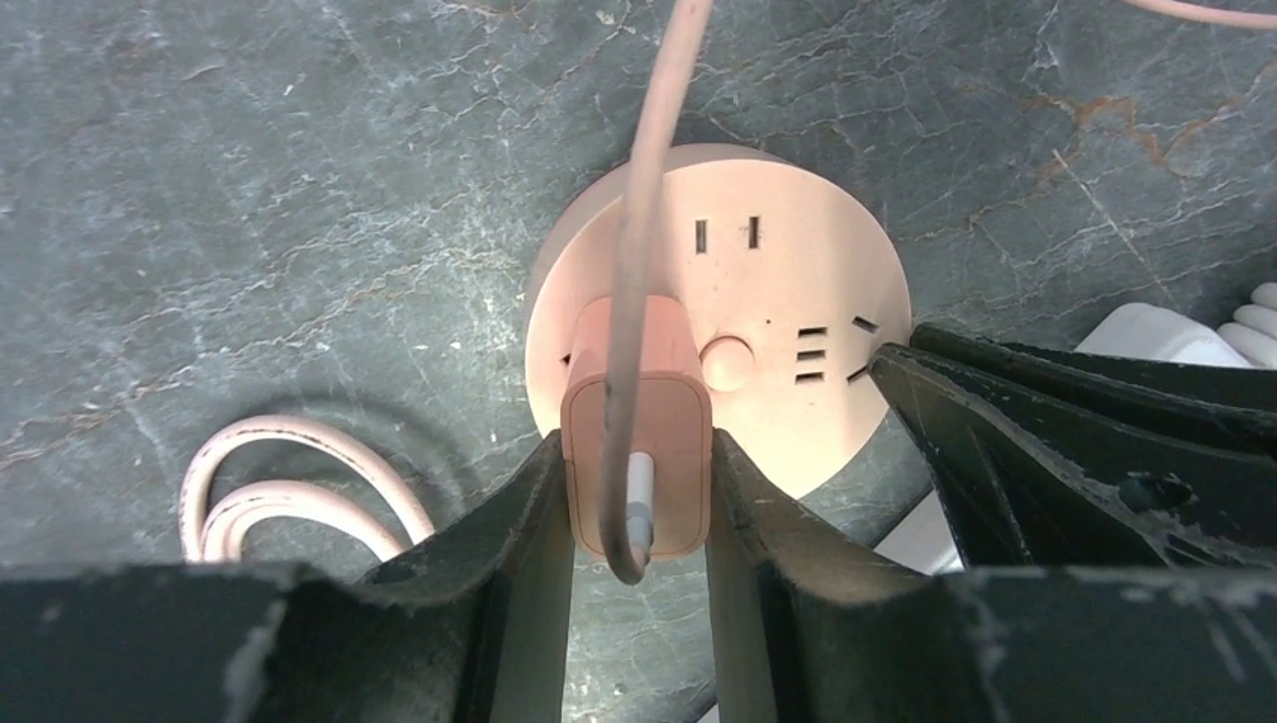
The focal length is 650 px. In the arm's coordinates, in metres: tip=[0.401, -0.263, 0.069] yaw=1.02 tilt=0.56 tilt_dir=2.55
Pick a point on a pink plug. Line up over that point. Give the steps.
Pink plug: pixel (678, 452)
Where the gripper would land: (640, 444)
Error right in the picture ≈ 0.006 m
Error up in the picture ≈ 0.011 m
Picture right, in the arm's axes = (cos(yaw), sin(yaw)) = (cos(1.02), sin(1.02)) = (0.523, 0.852)
Picture up, in the arm's axes = (-sin(yaw), cos(yaw)) = (-0.852, 0.523)
Move = error right · picture right + error up · picture up = 0.006 · (0.523, 0.852) + 0.011 · (-0.852, 0.523) = (-0.006, 0.011) m
Goal = tip + move = (0.401, -0.263) + (-0.006, 0.011) = (0.395, -0.252) m
Length of the move = √((-0.006)² + 0.011²) = 0.013 m
Already lined up (within 0.02 m)? 0.013 < 0.02, so yes
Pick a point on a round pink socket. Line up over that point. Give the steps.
Round pink socket: pixel (783, 286)
Where the gripper would land: (640, 444)
Error right in the picture ≈ 0.035 m
Error up in the picture ≈ 0.032 m
Picture right, in the arm's axes = (cos(yaw), sin(yaw)) = (cos(1.02), sin(1.02)) = (0.523, 0.852)
Picture up, in the arm's axes = (-sin(yaw), cos(yaw)) = (-0.852, 0.523)
Move = error right · picture right + error up · picture up = 0.035 · (0.523, 0.852) + 0.032 · (-0.852, 0.523) = (-0.009, 0.047) m
Goal = tip + move = (0.401, -0.263) + (-0.009, 0.047) = (0.392, -0.216) m
Length of the move = √((-0.009)² + 0.047²) = 0.048 m
Already lined up (within 0.02 m)? 0.048 ≥ 0.02, so no
